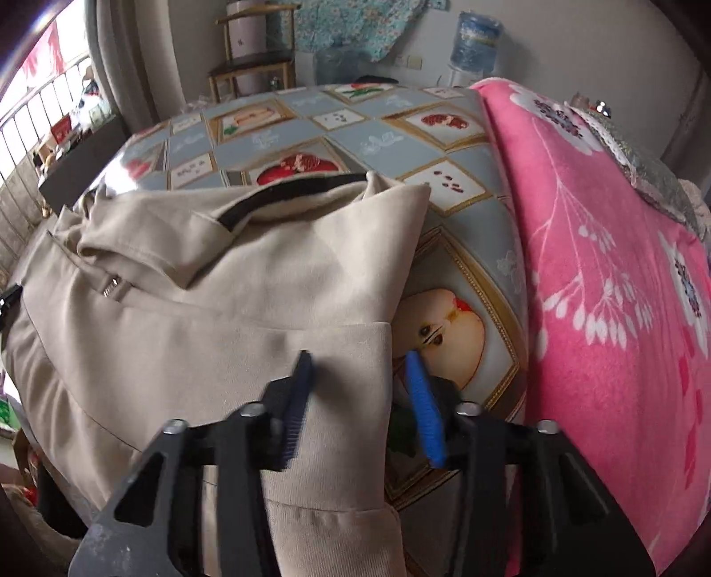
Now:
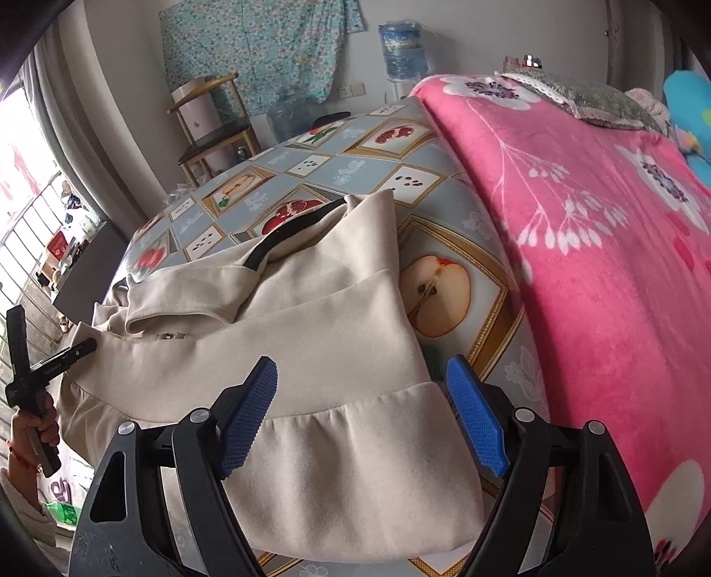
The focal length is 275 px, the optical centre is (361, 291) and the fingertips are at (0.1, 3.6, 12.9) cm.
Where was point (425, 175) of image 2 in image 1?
[468, 183]
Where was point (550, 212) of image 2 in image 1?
[588, 286]
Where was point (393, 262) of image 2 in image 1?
[400, 277]
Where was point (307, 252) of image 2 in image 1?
[300, 227]
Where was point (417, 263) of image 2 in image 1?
[429, 294]
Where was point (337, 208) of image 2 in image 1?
[354, 183]
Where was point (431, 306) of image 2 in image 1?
[429, 358]
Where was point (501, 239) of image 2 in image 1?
[527, 293]
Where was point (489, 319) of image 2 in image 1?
[490, 400]
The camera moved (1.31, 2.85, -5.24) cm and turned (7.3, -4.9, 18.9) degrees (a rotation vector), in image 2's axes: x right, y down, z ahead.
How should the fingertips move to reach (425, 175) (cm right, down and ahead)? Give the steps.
In image 1: (468, 183)
Lens distortion: significant, but it mostly cancels in the depth
With the camera's turn undone = (468, 183) rotated by (-7.3, 4.9, -18.9) degrees = (455, 187)
Shift in x = 455 - 425 = 30 px
Pixels from centre = 455 - 361 = 94 px
Depth = (focal length · move right - pixels from centre · move ahead) / shift = (275 · 1.31 - 94 · (-5.24)) / 30 = (360.25 - (-492.56)) / 30 = 852.81 / 30 = 28.4 cm
Right of the camera ≈ 7.2 cm
Down from the camera ≈ -13.0 cm
Offset = (right, down, depth) - fingertips = (7.2, -13.0, 28.4) - (0.1, 3.6, 12.9) = (7.1, -16.6, 15.5) cm
Between the fingers? no
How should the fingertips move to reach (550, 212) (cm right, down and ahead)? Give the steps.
In image 1: (588, 286)
Lens distortion: too large to triangulate
Depth ≈ 21.0 cm
Right of the camera ≈ 18.2 cm
Down from the camera ≈ -7.6 cm
Offset = (right, down, depth) - fingertips = (18.2, -7.6, 21.0) - (0.1, 3.6, 12.9) = (18.1, -11.2, 8.1) cm
Between the fingers? no
